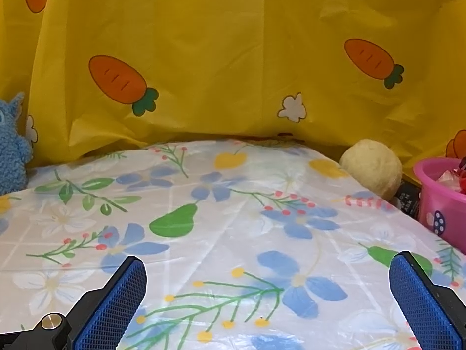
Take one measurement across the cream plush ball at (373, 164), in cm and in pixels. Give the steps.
Physical span ≈ 13.5 cm
Edge pixels: (348, 148), (401, 183)
Span in pixels = sqrt((401 - 348)^2 + (183 - 148)^2) = 64 px
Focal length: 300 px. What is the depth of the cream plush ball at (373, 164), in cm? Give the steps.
Depth = focal length * physical span / span in pixels = 300 * 13.5 / 64 = 63.3 cm
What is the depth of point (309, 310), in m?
0.26
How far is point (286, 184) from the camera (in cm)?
48.7
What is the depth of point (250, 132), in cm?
61.5
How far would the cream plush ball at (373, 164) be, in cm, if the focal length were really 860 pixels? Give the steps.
Depth = focal length * physical span / span in pixels = 860 * 13.5 / 64 = 181.4 cm
